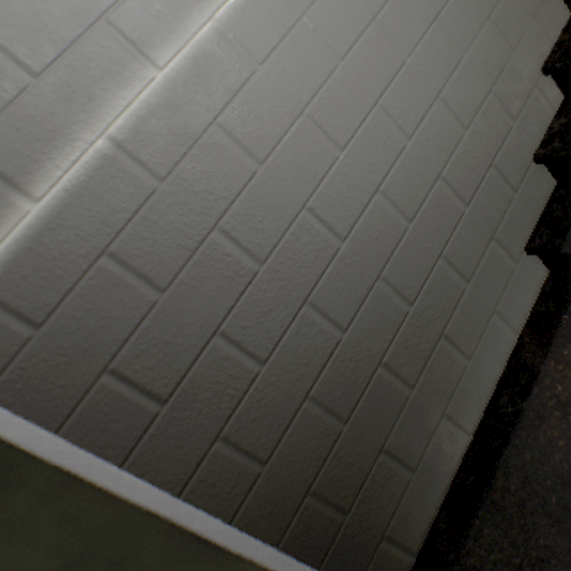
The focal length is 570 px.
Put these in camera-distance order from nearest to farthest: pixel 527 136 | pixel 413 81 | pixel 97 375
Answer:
pixel 97 375, pixel 413 81, pixel 527 136

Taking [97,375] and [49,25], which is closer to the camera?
[49,25]

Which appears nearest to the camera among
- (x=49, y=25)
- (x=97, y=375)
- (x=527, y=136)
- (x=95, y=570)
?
(x=95, y=570)

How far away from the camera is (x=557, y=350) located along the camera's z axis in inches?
74.6

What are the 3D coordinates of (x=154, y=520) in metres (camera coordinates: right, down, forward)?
(-0.11, 0.19, 0.54)

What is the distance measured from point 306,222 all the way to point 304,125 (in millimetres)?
265

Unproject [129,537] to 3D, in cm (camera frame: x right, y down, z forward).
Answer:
(-12, 20, 54)

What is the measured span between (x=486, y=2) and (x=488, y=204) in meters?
0.71

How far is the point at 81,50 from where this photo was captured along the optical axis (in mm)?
1253

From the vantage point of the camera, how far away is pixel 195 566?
1.87 ft

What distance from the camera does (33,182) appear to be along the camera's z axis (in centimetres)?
125

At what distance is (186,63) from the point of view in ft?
4.46

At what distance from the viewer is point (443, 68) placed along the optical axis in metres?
1.75

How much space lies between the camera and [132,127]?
1.33 meters

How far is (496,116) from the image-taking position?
1.89 metres

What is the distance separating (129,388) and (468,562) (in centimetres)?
112

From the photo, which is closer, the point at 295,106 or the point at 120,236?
the point at 120,236

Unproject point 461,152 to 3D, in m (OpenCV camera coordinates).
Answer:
(0.60, -0.45, 1.82)

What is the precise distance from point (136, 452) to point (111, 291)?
1.23ft

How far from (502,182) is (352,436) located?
1002mm

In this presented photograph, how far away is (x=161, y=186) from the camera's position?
1.37 m

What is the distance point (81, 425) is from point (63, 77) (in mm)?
750
